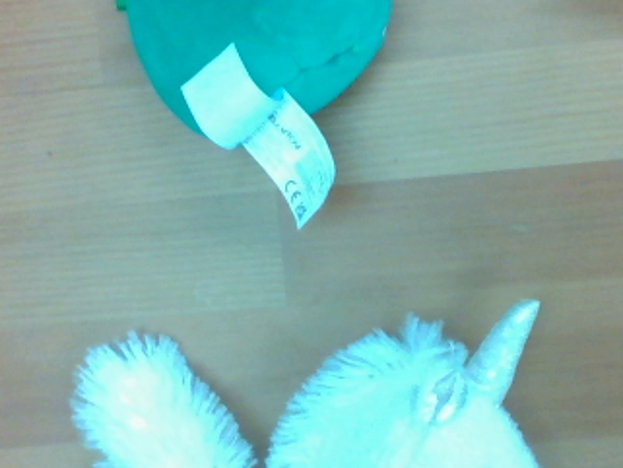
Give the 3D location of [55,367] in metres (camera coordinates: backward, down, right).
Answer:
(-0.432, 0.049, -0.093)

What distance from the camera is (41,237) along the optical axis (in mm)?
435

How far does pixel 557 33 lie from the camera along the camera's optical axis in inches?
16.49

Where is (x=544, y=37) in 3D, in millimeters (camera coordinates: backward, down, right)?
(-419, -70, 83)

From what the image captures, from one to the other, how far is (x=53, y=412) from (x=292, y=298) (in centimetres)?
9.6

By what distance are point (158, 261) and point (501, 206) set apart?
0.126 m

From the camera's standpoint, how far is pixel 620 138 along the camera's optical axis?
0.416m

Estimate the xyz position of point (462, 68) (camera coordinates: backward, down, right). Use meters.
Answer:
(-0.421, -0.059, 0.054)

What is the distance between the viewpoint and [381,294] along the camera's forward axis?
16.60 inches

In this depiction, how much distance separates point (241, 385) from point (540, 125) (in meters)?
0.142

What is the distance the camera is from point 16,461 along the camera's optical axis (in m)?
0.432

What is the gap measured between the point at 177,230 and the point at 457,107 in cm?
11.0

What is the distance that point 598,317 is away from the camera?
1.359ft

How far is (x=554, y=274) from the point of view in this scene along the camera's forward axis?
1.365ft

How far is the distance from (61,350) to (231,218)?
0.079 metres

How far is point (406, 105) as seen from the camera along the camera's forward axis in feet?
1.388

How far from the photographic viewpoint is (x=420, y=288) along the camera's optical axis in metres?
0.420

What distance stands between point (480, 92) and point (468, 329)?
8.5 centimetres
